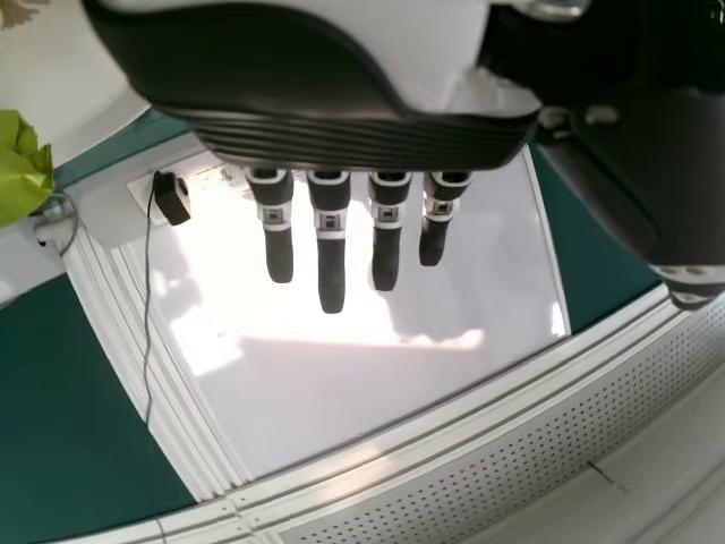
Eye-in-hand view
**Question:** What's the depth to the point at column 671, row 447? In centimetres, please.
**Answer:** Estimated at 77 centimetres.

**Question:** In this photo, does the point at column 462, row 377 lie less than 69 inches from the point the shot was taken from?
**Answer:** Yep

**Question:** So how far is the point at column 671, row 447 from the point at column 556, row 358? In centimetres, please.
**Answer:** About 39 centimetres.

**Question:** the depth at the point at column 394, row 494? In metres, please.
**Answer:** Estimated at 0.70 metres.

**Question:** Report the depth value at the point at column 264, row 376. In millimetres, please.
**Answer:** The point at column 264, row 376 sits about 622 millimetres away.

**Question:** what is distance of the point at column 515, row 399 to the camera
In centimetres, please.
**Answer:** It's roughly 72 centimetres from the lens.

